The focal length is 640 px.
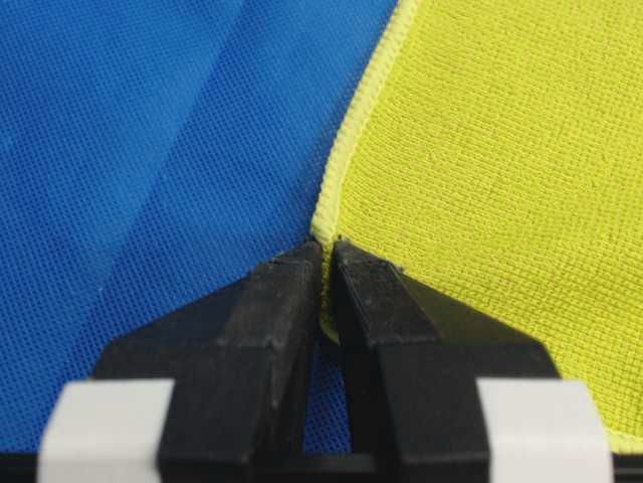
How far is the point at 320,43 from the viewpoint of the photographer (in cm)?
16.7

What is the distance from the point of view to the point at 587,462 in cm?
6.3

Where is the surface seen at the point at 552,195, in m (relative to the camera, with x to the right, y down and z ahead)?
(0.062, -0.011, 0.165)

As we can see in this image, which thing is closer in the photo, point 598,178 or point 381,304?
point 381,304

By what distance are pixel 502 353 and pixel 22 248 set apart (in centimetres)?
11.7

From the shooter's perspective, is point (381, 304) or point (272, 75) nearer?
point (381, 304)

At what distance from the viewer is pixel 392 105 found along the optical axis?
0.172 m

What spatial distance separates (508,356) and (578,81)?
0.396ft

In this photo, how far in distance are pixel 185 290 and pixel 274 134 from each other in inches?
1.75

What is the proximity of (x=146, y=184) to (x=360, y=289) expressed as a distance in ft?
0.230

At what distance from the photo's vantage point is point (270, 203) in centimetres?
15.5

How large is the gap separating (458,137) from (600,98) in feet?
0.130

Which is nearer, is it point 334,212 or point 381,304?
point 381,304

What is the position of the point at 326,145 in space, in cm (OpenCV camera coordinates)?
(0.4, -2.4, 16.6)

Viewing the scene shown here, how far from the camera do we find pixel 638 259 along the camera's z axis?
0.158 m

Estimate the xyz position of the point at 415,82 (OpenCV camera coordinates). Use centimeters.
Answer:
(2.9, -4.2, 17.3)

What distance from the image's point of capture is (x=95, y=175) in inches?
6.10

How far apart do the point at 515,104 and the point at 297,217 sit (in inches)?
2.61

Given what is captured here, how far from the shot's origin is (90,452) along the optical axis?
0.209 feet

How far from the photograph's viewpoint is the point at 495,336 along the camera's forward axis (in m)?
0.082

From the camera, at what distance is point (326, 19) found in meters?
0.168
